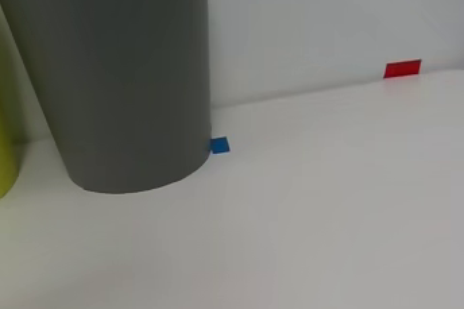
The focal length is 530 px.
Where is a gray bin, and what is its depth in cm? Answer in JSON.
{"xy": [115, 41], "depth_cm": 41.7}
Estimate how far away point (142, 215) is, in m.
0.477
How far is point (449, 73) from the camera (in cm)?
64.3
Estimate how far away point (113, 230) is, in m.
0.462
